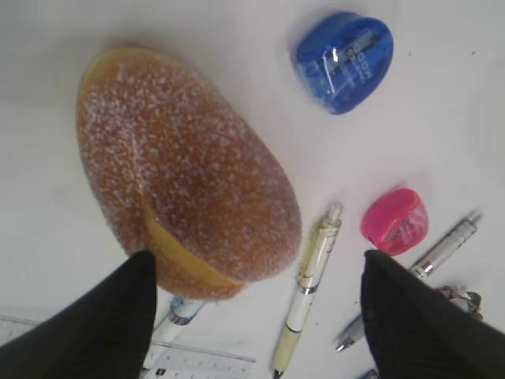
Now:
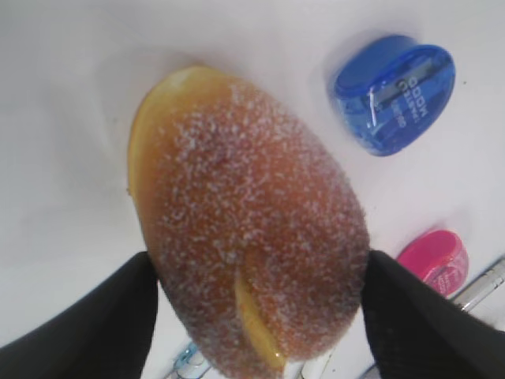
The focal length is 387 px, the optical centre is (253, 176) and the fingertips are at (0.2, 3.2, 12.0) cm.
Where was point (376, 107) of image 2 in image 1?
[332, 72]
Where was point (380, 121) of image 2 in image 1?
[335, 83]
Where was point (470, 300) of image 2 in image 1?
[437, 258]
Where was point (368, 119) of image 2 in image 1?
[323, 80]
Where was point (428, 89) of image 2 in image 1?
[372, 56]
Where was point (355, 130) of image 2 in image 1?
[315, 92]
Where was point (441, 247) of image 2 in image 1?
[401, 202]
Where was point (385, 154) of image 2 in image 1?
[340, 112]
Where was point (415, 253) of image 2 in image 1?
[380, 209]
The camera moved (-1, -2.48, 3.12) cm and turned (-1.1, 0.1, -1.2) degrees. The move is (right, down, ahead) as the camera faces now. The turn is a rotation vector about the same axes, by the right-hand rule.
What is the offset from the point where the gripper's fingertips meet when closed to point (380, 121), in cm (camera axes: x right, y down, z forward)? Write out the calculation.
In image 1: (335, 83)
Lens distortion: small
With the camera's turn undone = (335, 83) rotated by (1.1, -0.1, 1.2) degrees = (337, 77)
Disparity in y = 77 - 121 = -44 px
Pixels from centre = 77 - 176 = -99 px
Depth = (focal length * move down - pixels from centre * move ahead) / disparity = (387 * (-2.48) - (-99) * 3.12) / (-44) = (-959.76 - (-308.88)) / (-44) = -650.88 / (-44) = 14.8 cm
Right of the camera = (x - centre x) * depth / focal length = (380 - 253) * 14.8 / 387 = 4.9 cm
Down from the camera = (y - centre y) * depth / focal length = (121 - 176) * 14.8 / 387 = -2.1 cm
Offset = (right, down, depth) - fingertips = (4.9, -2.1, 14.8) - (0.2, 3.2, 12.0) = (4.7, -5.3, 2.8) cm
Is that point where the fingertips would close? no
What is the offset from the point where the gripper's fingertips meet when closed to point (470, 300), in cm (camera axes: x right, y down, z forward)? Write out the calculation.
In image 1: (437, 258)
Lens distortion: small
With the camera's turn undone = (437, 258) rotated by (1.1, -0.1, 1.2) degrees = (434, 254)
Disparity in y = 254 - 300 = -46 px
Pixels from centre = 254 - 176 = 78 px
Depth = (focal length * move down - pixels from centre * move ahead) / disparity = (387 * (-2.48) - 78 * 3.12) / (-46) = (-959.76 - 243.36) / (-46) = -1203.12 / (-46) = 26.2 cm
Right of the camera ≈ 14.6 cm
Down from the camera ≈ 8.2 cm
Offset = (right, down, depth) - fingertips = (14.6, 8.2, 26.2) - (0.2, 3.2, 12.0) = (14.4, 5.0, 14.2) cm
Is that point where the fingertips would close? no
